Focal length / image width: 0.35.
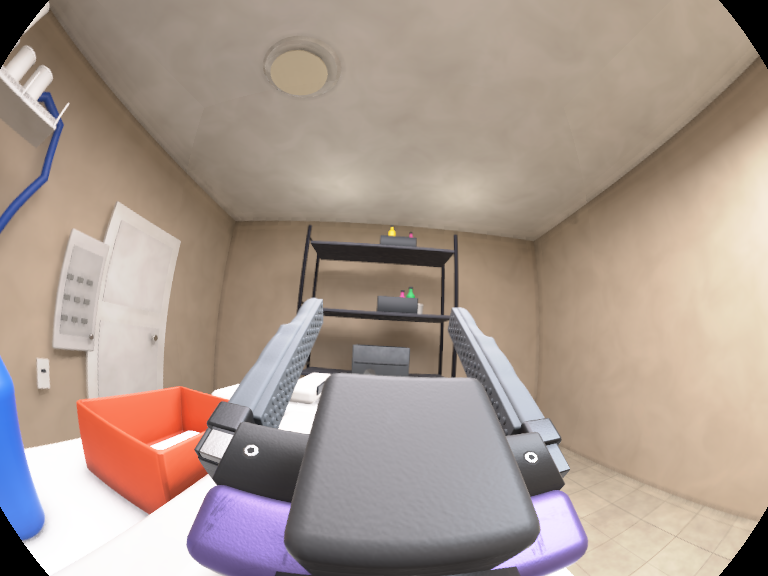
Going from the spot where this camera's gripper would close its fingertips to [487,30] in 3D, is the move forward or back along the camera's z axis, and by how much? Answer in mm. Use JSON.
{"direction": "forward", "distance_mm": 644}

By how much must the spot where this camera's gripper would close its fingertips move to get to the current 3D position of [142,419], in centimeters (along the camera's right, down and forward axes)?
(-46.8, 23.6, 14.9)

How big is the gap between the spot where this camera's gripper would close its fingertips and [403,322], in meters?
2.93

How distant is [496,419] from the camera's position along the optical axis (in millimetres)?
38

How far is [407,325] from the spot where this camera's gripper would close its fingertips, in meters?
2.93

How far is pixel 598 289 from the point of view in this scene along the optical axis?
2.04 meters

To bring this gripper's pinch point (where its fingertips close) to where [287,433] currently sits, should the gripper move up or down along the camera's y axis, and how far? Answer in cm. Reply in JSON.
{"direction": "down", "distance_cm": 1.8}

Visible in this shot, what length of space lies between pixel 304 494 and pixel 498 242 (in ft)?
12.10

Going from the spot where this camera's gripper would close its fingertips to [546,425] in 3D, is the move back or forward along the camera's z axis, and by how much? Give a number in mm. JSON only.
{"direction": "back", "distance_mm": 99}

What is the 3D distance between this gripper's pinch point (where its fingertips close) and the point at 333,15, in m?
1.51

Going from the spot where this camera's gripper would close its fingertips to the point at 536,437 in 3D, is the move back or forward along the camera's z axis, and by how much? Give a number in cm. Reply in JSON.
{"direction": "back", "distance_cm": 11.2}

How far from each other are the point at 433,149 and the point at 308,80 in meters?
1.08

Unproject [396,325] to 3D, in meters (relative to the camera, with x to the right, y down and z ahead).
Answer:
(0.144, 0.433, 3.050)

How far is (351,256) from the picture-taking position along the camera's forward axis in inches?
107.63

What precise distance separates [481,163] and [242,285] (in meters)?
3.02

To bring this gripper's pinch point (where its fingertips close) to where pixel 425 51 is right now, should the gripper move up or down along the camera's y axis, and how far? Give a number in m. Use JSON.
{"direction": "up", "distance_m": 1.281}

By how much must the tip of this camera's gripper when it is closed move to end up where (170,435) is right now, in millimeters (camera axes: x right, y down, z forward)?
(-473, 308, 221)

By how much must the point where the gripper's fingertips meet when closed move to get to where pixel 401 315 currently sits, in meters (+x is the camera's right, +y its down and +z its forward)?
(0.150, 0.221, 2.126)

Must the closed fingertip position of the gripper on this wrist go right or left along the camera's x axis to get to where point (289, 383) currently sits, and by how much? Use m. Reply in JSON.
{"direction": "left", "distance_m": 0.040}

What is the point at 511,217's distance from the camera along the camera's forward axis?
2787mm
